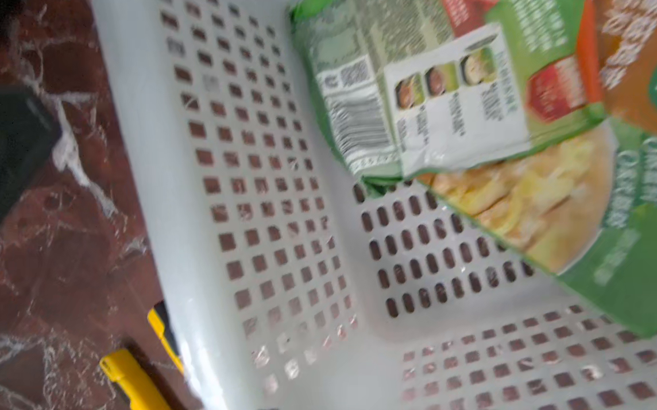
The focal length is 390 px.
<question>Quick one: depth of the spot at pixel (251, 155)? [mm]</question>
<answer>Maybe 175 millimeters.</answer>
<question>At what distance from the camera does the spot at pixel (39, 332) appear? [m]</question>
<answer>Approximately 0.287 meters.</answer>
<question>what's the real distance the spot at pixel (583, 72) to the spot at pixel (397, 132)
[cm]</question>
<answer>roughly 8.6 centimeters</answer>
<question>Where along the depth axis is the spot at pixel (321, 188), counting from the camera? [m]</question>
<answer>Looks like 0.213 meters.</answer>
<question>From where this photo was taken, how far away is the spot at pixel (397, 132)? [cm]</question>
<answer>19.6 centimeters or so.</answer>
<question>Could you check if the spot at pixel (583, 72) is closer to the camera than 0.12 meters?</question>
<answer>no</answer>
